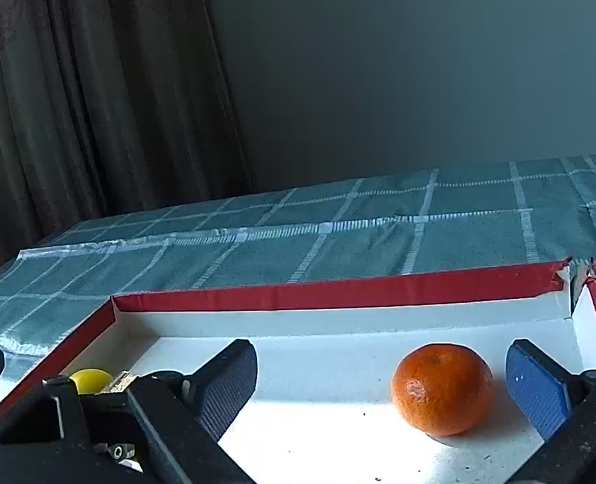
Q: What's the z-distance of the table at (x=455, y=212) from the camera?
A: ~43.4 cm
Q: What's the z-distance of pixel (x=548, y=395) from the camera?
A: ~9.8 cm
Q: What's the z-distance of pixel (x=326, y=267) from the camera?
A: ~39.8 cm
Q: What's the z-distance of pixel (x=32, y=406) from the camera?
A: ~8.5 cm
Q: What's the z-distance of pixel (x=525, y=163) from the camera?
A: ~52.2 cm
Q: What's the z-distance of pixel (x=317, y=36) from the camera?
A: ~113.7 cm
Q: Measure pixel (x=262, y=387) to the table at (x=455, y=212), straight line.
A: ~25.5 cm
